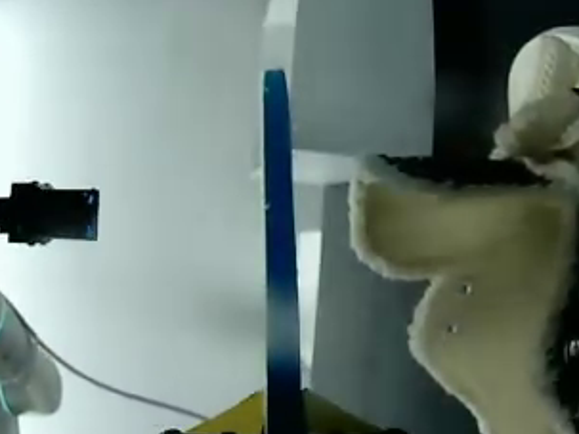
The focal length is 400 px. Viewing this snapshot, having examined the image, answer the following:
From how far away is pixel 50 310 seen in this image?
4.803 ft

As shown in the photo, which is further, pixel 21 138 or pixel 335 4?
pixel 21 138

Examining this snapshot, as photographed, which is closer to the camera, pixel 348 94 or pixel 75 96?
pixel 348 94

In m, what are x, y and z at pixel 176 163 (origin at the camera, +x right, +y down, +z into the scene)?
(-0.449, -0.218, 1.568)

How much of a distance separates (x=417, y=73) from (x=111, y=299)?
150.4cm

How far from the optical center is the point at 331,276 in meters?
0.658

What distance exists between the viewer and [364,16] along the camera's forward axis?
0.345 m

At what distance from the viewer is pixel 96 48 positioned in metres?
1.511

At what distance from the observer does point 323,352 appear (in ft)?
2.180

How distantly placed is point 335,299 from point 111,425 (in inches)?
55.76

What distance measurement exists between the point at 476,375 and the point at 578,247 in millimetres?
75

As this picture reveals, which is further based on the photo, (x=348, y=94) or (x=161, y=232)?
(x=161, y=232)

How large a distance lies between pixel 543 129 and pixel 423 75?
10.46 inches

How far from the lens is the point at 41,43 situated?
1.467 metres

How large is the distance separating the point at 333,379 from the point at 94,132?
4.602 ft

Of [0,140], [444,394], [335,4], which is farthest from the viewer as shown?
[0,140]

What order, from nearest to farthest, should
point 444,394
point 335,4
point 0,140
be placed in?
point 444,394
point 335,4
point 0,140

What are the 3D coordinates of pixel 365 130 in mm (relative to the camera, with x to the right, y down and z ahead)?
(68, -77, 351)

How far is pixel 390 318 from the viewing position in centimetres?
42.3

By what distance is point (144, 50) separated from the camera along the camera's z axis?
1545 millimetres

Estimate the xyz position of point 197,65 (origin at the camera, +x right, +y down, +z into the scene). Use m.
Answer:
(-0.379, -0.636, 1.583)

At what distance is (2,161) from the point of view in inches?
56.39

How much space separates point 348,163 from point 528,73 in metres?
0.238
